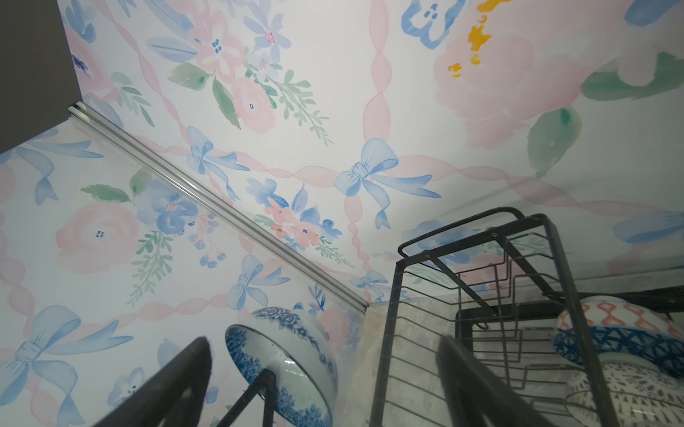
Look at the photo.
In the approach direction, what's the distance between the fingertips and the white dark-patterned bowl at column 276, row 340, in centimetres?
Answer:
Approx. 5.9 cm
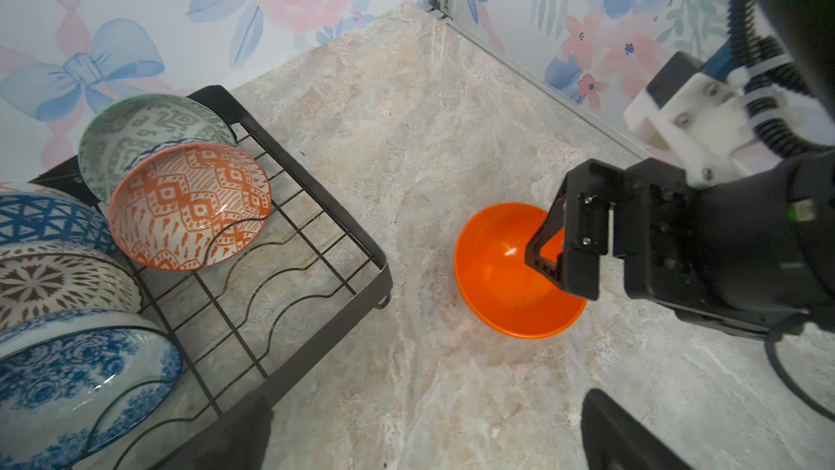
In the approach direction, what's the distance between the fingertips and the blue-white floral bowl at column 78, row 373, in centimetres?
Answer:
Approx. 11.2 cm
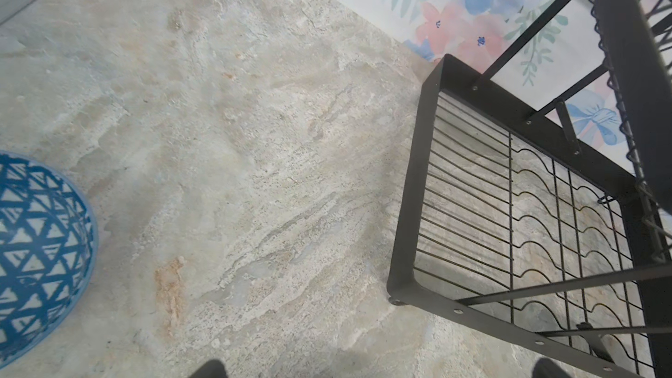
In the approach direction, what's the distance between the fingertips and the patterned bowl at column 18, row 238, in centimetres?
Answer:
Approx. 11.1 cm
